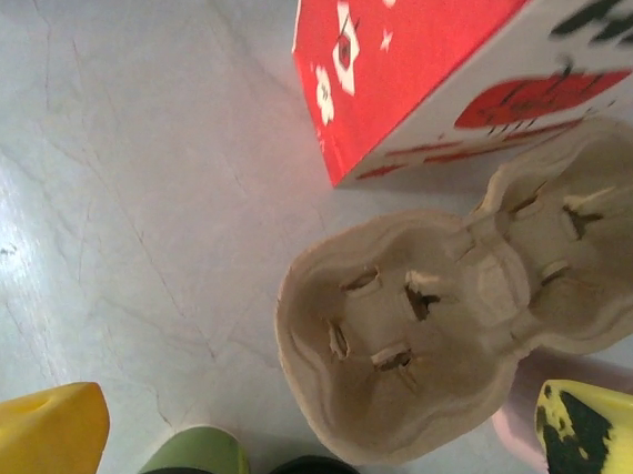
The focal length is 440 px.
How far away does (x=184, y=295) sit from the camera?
1.012ft

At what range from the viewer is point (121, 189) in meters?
0.309

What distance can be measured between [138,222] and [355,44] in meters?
0.201

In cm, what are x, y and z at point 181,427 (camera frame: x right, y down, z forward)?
(-9.5, 13.4, 30.2)

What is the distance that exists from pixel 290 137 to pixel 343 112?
9.7cm

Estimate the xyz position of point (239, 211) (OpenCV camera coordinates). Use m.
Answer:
(-0.056, -0.018, 0.317)

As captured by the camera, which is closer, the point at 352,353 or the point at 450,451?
the point at 352,353

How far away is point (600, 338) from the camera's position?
0.231 metres

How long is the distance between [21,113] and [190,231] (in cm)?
14.4

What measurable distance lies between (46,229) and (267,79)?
0.623 ft

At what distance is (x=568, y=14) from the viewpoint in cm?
8.6

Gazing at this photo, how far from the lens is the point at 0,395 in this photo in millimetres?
290

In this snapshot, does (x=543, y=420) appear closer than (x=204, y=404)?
Yes

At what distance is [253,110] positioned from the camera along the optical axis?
1.059 ft

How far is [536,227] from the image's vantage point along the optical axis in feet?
0.857

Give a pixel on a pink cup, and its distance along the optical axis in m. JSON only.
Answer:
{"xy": [520, 429], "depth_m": 0.291}

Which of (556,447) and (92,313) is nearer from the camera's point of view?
(556,447)

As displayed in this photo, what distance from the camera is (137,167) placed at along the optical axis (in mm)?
311
